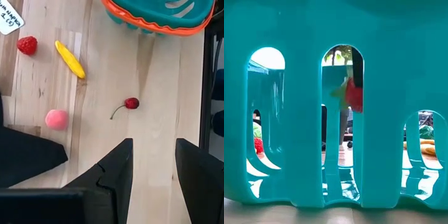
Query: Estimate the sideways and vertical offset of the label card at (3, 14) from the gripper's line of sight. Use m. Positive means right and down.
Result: -0.207, -0.092
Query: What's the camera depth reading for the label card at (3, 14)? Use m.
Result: 0.287
